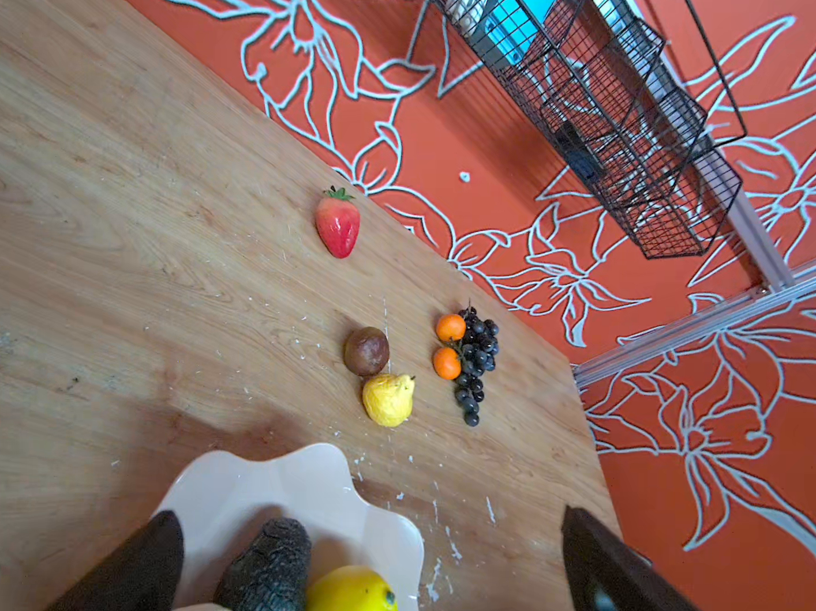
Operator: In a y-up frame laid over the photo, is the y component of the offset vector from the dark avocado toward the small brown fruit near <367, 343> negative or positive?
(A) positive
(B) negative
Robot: (A)
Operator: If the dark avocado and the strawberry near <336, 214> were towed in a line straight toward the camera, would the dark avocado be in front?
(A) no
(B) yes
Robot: (B)
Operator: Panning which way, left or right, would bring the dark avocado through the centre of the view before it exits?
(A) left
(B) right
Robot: (A)
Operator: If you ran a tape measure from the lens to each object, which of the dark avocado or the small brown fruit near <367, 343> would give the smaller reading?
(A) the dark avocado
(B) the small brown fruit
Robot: (A)
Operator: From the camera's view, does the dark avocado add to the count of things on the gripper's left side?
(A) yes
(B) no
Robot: (A)
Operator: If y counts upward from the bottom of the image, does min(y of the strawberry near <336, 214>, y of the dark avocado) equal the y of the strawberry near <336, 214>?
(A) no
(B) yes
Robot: (A)
